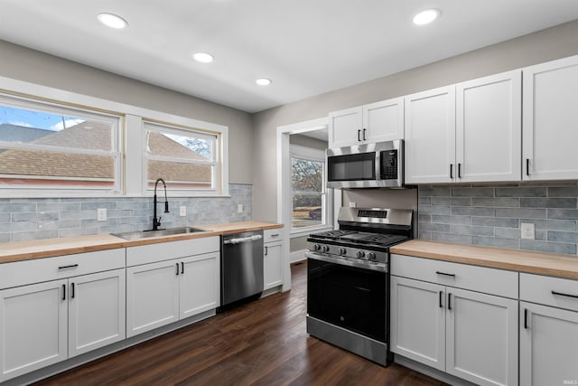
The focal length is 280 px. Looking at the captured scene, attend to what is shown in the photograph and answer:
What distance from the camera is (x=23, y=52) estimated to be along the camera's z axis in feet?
7.67

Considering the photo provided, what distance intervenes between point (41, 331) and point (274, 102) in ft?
10.5

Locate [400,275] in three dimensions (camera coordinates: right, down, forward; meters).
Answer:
(0.84, 0.62, 2.14)

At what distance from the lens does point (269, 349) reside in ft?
7.82

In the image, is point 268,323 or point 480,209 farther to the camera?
point 268,323

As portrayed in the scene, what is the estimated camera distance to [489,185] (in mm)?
2307

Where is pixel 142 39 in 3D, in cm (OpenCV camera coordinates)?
(-116, -122, 224)

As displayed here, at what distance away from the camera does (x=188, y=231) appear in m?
3.27

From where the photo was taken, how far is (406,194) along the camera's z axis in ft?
8.94

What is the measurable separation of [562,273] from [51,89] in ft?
12.8

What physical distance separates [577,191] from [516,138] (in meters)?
0.57

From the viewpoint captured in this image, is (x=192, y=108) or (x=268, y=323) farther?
(x=192, y=108)

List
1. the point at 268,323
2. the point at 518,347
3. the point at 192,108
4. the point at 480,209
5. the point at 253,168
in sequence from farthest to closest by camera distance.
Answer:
the point at 253,168 → the point at 192,108 → the point at 268,323 → the point at 480,209 → the point at 518,347

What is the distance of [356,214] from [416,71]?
151 centimetres

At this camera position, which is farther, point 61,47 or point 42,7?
point 61,47

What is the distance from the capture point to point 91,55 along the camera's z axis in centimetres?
248

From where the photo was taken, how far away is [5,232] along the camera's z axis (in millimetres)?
2232

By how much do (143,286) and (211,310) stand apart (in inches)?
33.3

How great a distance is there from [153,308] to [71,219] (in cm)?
109

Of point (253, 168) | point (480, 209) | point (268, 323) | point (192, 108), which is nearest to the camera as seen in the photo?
point (480, 209)

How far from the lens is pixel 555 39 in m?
2.05

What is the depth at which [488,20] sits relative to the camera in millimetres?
1980

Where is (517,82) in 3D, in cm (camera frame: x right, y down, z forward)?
(155, -75, 193)
